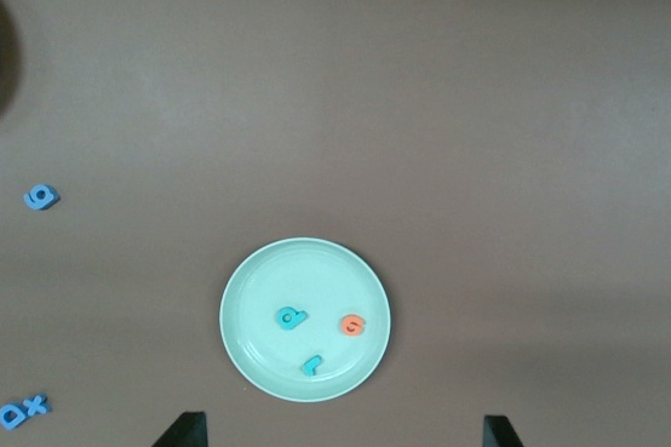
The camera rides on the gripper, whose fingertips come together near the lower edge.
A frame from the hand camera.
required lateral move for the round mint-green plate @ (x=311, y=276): left
